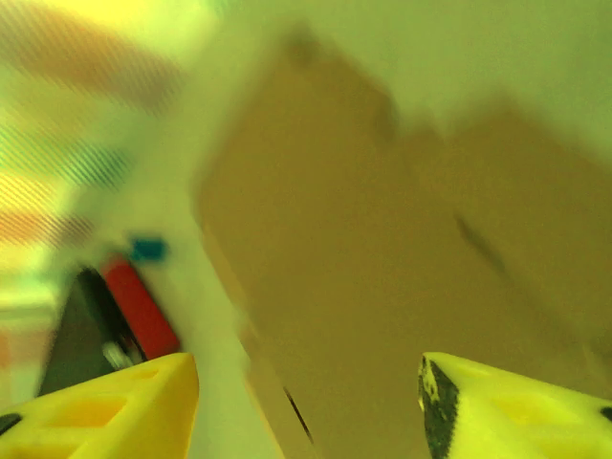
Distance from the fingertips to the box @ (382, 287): 0.208 m.
